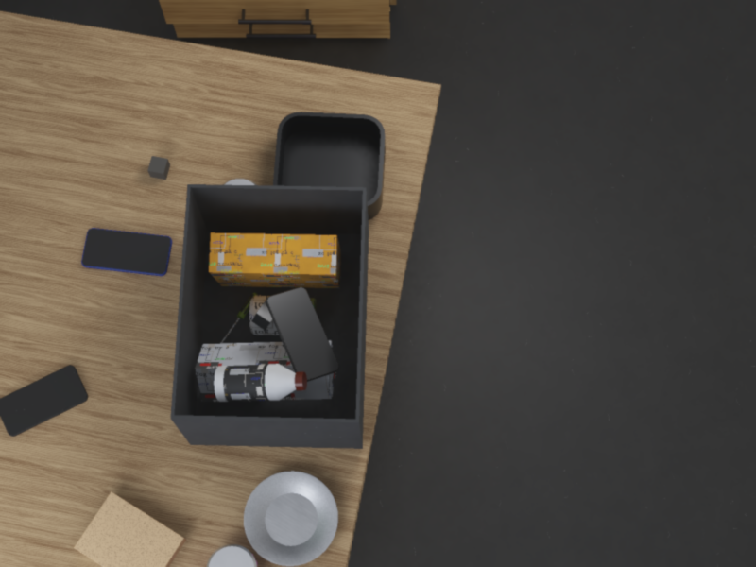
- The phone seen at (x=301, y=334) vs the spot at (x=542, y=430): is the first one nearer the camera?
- yes
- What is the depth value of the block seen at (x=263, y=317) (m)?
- approx. 2.34 meters
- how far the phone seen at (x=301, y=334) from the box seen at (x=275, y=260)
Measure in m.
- approx. 0.14 meters
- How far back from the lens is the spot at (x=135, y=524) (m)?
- approx. 2.32 meters
